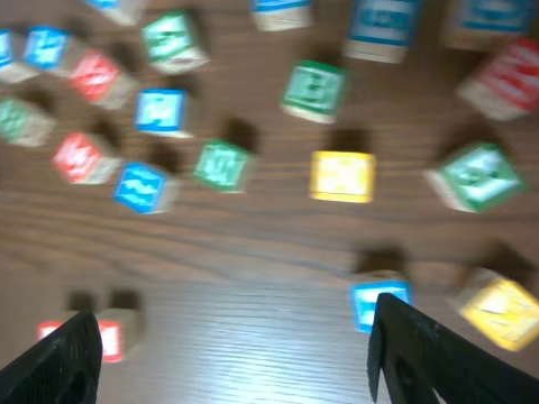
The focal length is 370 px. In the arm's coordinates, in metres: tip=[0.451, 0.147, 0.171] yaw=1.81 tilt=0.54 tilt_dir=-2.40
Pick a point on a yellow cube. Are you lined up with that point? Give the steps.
Yellow cube: pixel (343, 168)
Going straight down, the gripper lands at: (294, 257)
Offset right in the picture ≈ 0.034 m
Offset up in the picture ≈ 0.059 m
Picture right, in the arm's axes = (cos(yaw), sin(yaw)) = (cos(1.81), sin(1.81)) = (-0.237, 0.972)
Picture up, in the arm's axes = (-sin(yaw), cos(yaw)) = (-0.972, -0.237)
Move = offset right × picture right + offset up × picture up = 0.034 × (-0.237, 0.972) + 0.059 × (-0.972, -0.237) = (-0.065, 0.019) m
Goal = tip + move = (0.451, 0.147) + (-0.065, 0.019) = (0.386, 0.166) m
Length of the move = √((-0.065)² + 0.019²) = 0.068 m
Lined up (within 0.02 m)? 0.068 ≥ 0.02, so no
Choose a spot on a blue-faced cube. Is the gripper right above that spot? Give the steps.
Blue-faced cube: pixel (145, 191)
Going straight down, the gripper lands at: (294, 257)
Offset right in the picture ≈ -0.102 m
Offset up in the picture ≈ 0.047 m
Picture right, in the arm's axes = (cos(yaw), sin(yaw)) = (cos(1.81), sin(1.81)) = (-0.237, 0.972)
Picture up, in the arm's axes = (-sin(yaw), cos(yaw)) = (-0.972, -0.237)
Move = offset right × picture right + offset up × picture up = -0.102 × (-0.237, 0.972) + 0.047 × (-0.972, -0.237) = (-0.022, -0.110) m
Goal = tip + move = (0.451, 0.147) + (-0.022, -0.110) = (0.429, 0.037) m
Length of the move = √((-0.022)² + (-0.110)²) = 0.112 m
Lined up (within 0.02 m)? 0.112 ≥ 0.02, so no
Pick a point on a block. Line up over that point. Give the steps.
Block: pixel (514, 83)
Going straight down, the gripper lands at: (294, 257)
Offset right in the picture ≈ 0.124 m
Offset up in the picture ≈ 0.104 m
Picture right, in the arm's axes = (cos(yaw), sin(yaw)) = (cos(1.81), sin(1.81)) = (-0.237, 0.972)
Picture up, in the arm's axes = (-sin(yaw), cos(yaw)) = (-0.972, -0.237)
Move = offset right × picture right + offset up × picture up = 0.124 × (-0.237, 0.972) + 0.104 × (-0.972, -0.237) = (-0.130, 0.096) m
Goal = tip + move = (0.451, 0.147) + (-0.130, 0.096) = (0.321, 0.243) m
Length of the move = √((-0.130)² + 0.096²) = 0.162 m
Lined up already (within 0.02 m)? 0.162 ≥ 0.02, so no
